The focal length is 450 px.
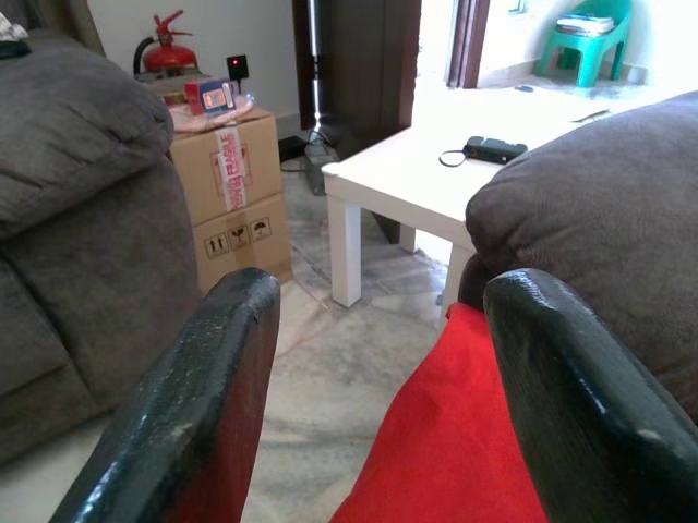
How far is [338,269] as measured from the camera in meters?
0.954

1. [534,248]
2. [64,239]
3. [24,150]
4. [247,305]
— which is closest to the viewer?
[247,305]

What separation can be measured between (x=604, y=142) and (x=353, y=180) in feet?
1.594

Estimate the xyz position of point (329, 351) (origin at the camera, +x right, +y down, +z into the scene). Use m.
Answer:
(-0.048, 0.190, 0.918)

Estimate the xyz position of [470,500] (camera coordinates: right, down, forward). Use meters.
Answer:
(0.079, 0.162, 0.295)

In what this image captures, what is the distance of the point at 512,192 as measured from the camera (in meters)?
0.338

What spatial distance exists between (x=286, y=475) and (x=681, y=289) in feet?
2.103

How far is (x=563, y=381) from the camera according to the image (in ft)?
0.218

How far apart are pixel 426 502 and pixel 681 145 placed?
0.342 m

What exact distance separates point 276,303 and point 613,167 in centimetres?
31.9

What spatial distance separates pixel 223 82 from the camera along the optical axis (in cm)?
82.9

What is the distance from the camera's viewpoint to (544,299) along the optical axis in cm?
8.0

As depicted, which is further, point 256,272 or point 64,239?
point 64,239

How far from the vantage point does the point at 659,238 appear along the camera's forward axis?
0.282 metres

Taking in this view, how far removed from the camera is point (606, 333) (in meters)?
0.070

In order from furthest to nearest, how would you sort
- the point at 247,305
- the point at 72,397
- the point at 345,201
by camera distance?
the point at 345,201 → the point at 72,397 → the point at 247,305

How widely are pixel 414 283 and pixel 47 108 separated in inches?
31.53

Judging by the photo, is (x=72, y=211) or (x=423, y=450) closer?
(x=423, y=450)

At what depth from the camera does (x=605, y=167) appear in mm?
326

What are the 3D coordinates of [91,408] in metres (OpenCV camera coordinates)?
(-0.411, 0.233, 0.689)

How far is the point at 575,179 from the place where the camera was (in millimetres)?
322

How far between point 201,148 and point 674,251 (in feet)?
2.440

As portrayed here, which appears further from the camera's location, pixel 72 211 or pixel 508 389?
pixel 72 211
